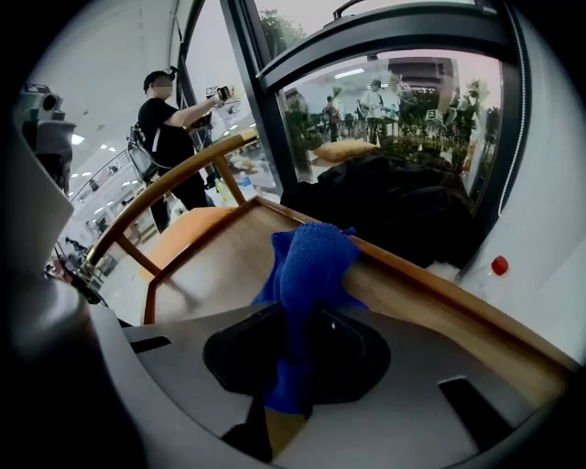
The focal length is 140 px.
Let me know the depth of the cloth at pixel 309,266. Report lengths in centimeters.
Answer:
9.3 cm
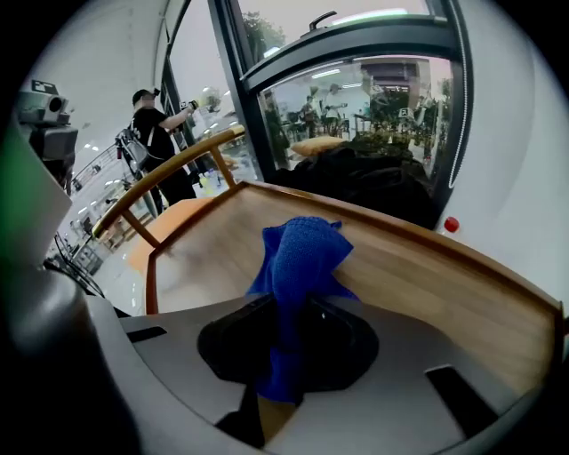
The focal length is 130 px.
Let me know the depth of the cloth at pixel 300,254. Report lengths in centimeters.
Answer:
9.0 cm
